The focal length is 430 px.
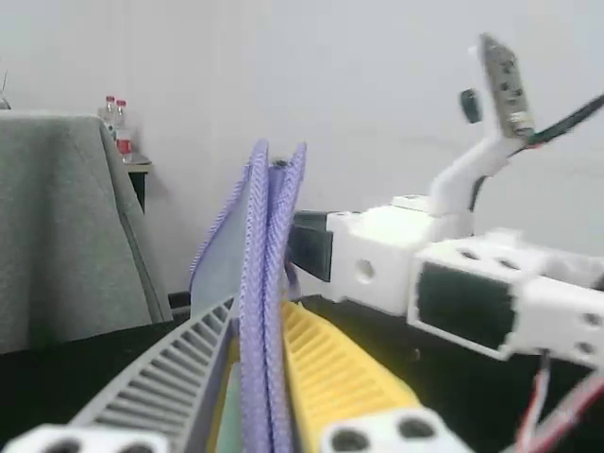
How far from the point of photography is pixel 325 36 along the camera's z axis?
3.810ft

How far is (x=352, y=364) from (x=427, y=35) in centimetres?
93.1

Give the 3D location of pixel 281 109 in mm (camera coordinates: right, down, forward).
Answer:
(-30, -352, 1354)

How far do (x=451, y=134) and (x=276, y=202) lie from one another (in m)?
0.800

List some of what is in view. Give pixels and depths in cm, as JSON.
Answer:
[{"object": "white wall", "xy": [360, 76], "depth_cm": 105.8}]

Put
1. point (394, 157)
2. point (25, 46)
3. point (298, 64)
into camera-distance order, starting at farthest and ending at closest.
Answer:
point (25, 46) → point (298, 64) → point (394, 157)

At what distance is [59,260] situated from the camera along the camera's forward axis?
0.557 m

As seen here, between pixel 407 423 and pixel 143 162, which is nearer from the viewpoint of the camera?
pixel 407 423

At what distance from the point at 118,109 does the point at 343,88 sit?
1179 millimetres

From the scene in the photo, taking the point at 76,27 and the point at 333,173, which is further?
the point at 76,27

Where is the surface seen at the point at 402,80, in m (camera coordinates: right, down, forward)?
(0.245, -0.308, 0.947)

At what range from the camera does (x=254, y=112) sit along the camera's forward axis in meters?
1.501

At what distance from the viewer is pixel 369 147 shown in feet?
3.400

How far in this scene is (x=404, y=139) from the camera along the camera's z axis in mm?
946

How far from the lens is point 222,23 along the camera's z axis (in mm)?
1661

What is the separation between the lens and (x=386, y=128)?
0.989m

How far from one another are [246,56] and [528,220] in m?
1.130

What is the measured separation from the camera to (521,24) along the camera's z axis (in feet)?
2.379
